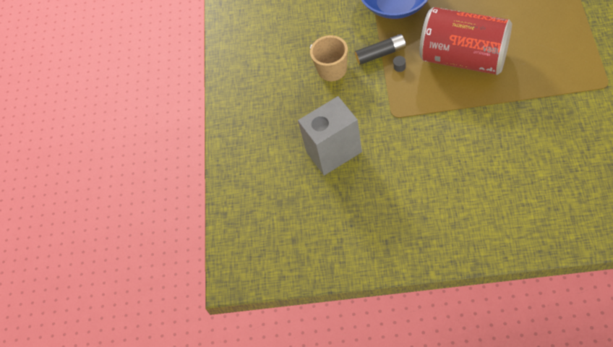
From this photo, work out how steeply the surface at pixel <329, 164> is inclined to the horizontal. ~90 degrees
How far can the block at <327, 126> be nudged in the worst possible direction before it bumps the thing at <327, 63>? ~8 cm
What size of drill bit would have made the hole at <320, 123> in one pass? ~2 cm
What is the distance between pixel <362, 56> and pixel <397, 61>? ~5 cm
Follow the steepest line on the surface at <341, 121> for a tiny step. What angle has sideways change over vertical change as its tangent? ~90 degrees
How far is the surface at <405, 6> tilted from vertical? ~90 degrees
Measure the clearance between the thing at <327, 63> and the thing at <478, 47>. ~10 cm
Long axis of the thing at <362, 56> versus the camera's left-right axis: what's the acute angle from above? ~19 degrees
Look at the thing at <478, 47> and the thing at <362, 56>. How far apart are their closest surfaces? ~3 cm
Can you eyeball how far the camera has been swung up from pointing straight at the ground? ~30 degrees
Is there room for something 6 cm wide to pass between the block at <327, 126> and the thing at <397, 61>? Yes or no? Yes
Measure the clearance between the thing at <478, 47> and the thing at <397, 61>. ~2 cm
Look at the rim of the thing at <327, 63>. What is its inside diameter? ~5 cm
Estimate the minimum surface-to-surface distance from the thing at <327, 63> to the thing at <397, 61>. ~6 cm
